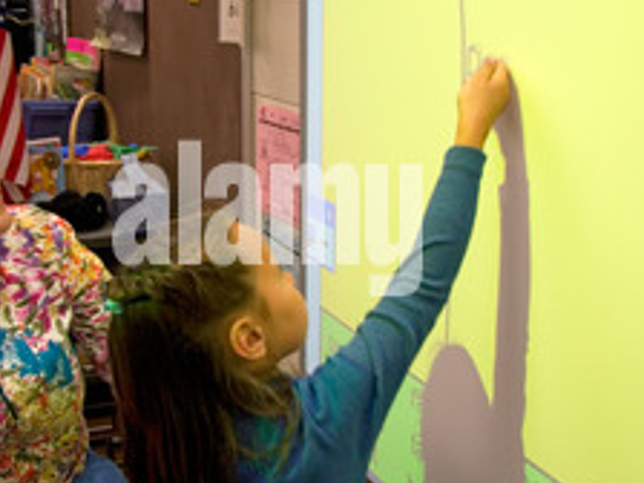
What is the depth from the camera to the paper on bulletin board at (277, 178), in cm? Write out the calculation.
Edge pixels: (276, 102), (276, 255)
Physical size across the view ≈ 26.4 cm
Size in the image = 255 − 102 = 153 px
Focal length ≈ 980 px
Depth = focal length × physical size / size in the image = 980 × 26.4 / 153 = 169.1 cm
